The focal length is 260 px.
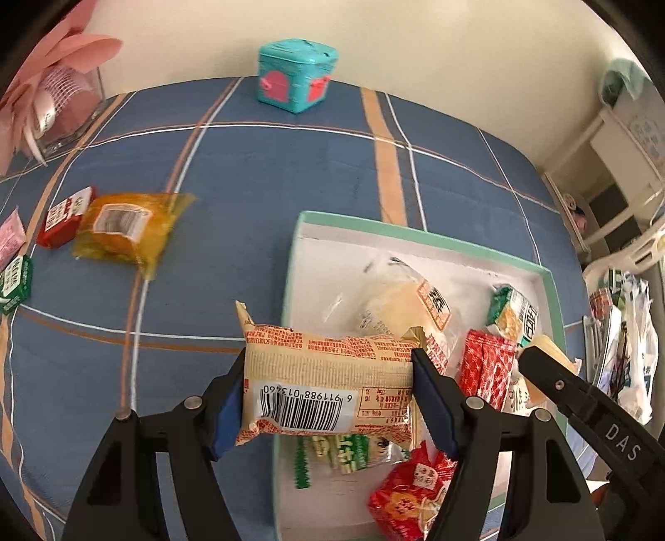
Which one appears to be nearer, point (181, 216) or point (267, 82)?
point (181, 216)

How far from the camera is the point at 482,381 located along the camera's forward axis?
15.7 cm

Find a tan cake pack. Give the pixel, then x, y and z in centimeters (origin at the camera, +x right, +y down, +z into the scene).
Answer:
(328, 387), at (-0.1, 3.7, 8.8)

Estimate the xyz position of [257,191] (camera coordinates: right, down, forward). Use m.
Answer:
(-0.064, -0.081, 0.203)

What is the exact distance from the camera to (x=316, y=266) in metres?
0.185

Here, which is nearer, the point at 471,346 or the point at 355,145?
the point at 471,346

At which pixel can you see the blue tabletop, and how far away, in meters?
[257, 187], 0.205 meters

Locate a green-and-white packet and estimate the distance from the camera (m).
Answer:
[332,453], 0.124 m

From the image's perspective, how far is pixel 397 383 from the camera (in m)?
0.095

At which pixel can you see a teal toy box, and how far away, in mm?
(296, 75), 211 mm

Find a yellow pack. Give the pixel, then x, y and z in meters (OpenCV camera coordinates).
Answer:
(125,229), at (-0.137, -0.037, 0.126)

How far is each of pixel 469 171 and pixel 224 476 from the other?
41.8 centimetres

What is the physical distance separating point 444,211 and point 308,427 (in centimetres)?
24.3

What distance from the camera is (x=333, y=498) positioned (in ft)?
0.415

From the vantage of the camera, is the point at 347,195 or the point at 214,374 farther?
the point at 347,195

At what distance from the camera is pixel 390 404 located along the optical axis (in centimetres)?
9.3

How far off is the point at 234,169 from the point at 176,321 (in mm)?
143

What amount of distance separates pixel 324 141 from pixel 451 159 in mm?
179

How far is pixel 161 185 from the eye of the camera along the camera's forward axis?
18.6 cm

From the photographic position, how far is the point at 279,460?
0.395 ft

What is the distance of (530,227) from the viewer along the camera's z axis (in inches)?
11.33

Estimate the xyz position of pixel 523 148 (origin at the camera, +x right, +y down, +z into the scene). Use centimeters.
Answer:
(44.4, -31.6, 39.9)
